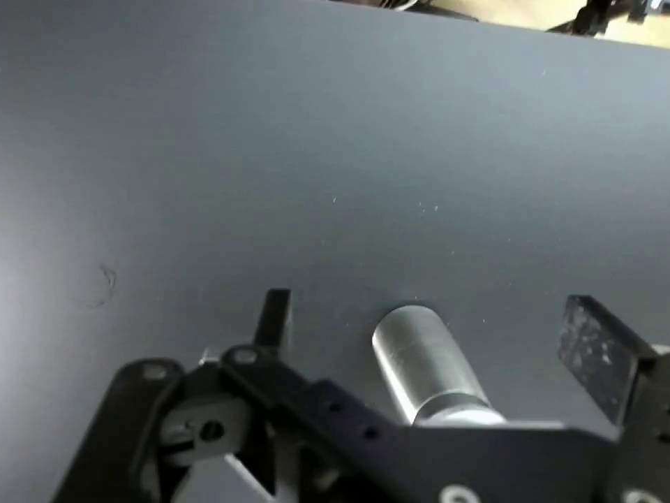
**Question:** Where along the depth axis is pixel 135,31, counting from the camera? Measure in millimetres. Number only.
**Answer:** 536

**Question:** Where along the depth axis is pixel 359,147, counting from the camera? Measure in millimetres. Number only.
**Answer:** 584

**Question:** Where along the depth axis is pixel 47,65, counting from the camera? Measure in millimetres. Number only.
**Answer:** 540

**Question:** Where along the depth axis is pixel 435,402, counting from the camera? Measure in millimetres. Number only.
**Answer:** 440

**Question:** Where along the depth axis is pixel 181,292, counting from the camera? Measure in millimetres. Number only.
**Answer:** 616

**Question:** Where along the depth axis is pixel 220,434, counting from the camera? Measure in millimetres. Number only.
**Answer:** 115

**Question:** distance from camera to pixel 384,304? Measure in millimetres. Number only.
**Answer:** 638

